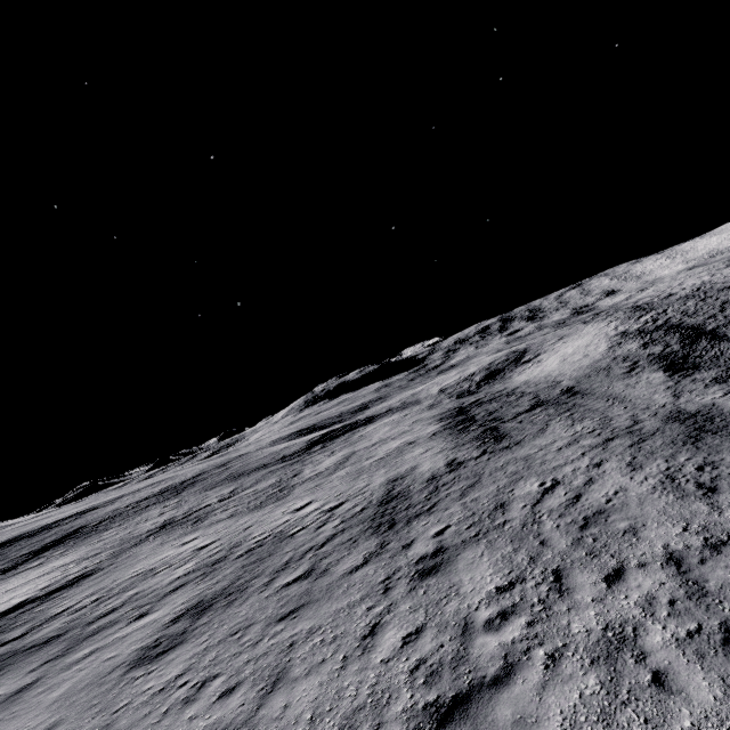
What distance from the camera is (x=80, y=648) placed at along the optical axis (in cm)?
1277

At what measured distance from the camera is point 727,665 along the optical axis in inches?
190

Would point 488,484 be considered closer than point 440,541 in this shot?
No

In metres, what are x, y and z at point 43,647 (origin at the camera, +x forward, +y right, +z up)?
(14.10, -12.40, -10.91)

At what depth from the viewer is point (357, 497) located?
18.3m

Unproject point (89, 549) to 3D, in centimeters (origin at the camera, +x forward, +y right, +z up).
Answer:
(3045, -2298, -1537)

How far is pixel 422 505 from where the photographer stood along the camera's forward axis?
14289 mm

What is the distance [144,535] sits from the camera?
28266 millimetres

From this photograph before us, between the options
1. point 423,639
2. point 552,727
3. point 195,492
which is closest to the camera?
point 552,727

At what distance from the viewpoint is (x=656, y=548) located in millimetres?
7461

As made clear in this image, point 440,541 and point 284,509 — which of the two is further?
point 284,509

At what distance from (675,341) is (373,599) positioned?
29329mm

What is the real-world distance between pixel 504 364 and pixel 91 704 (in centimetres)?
4885

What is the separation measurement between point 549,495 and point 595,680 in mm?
6602

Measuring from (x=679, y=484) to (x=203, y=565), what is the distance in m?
18.3

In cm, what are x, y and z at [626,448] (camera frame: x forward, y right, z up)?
(1270, 910, -292)

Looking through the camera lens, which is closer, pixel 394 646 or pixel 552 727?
pixel 552 727

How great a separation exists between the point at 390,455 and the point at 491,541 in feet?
47.4

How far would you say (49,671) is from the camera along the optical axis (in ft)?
39.0

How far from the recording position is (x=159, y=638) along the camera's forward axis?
11.4 meters

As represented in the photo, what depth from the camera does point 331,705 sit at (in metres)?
6.41

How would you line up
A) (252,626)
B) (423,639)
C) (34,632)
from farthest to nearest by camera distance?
(34,632) → (252,626) → (423,639)

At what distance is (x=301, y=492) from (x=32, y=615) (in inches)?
580
